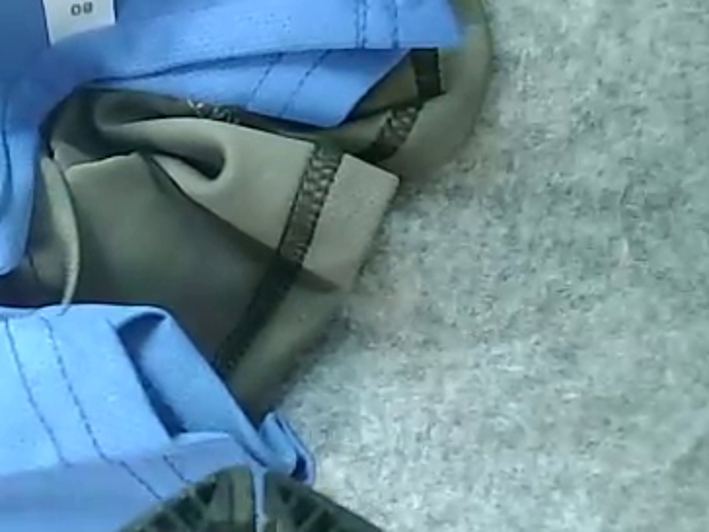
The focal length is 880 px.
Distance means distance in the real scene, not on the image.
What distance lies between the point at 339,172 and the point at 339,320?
46mm

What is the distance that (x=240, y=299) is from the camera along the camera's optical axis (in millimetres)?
191

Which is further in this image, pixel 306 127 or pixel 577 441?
pixel 577 441

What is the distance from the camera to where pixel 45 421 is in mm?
138

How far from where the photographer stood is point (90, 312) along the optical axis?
14.8 centimetres

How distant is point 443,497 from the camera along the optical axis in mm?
208

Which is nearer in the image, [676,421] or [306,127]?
[306,127]

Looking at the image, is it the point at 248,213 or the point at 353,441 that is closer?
the point at 248,213

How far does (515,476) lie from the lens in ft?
0.677

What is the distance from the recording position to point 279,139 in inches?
6.82

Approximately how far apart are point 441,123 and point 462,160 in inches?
0.76

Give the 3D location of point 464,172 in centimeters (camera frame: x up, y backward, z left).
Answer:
(2.1, -20.3, -2.5)

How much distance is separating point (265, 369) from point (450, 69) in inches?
3.00

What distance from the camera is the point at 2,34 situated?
163 millimetres

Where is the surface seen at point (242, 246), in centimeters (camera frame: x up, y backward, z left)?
(0.4, -18.6, 2.4)

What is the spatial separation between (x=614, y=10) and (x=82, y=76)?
0.114m

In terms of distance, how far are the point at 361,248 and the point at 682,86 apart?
8.1 centimetres

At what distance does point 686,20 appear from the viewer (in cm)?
19.8

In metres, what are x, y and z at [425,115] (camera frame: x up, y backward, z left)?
(0.030, -0.185, -0.014)

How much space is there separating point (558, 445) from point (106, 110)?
126mm

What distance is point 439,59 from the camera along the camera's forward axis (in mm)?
187
